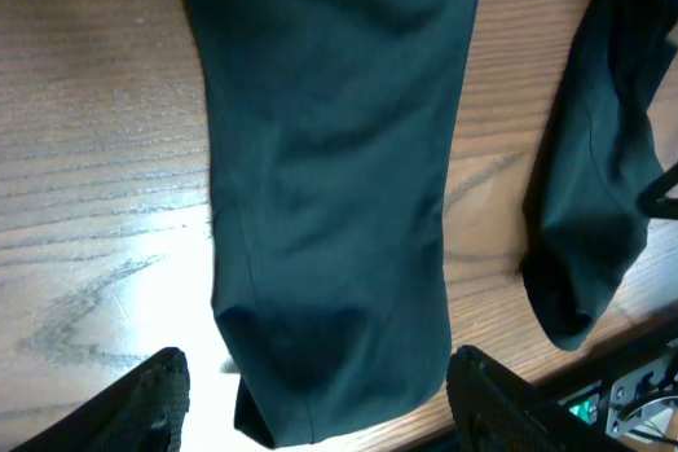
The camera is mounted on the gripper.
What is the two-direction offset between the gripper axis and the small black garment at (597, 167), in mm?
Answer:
right 191 mm, down 22 mm
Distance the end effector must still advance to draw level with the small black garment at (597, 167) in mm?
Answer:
approx. 203 mm
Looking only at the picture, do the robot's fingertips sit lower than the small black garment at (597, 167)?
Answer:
yes
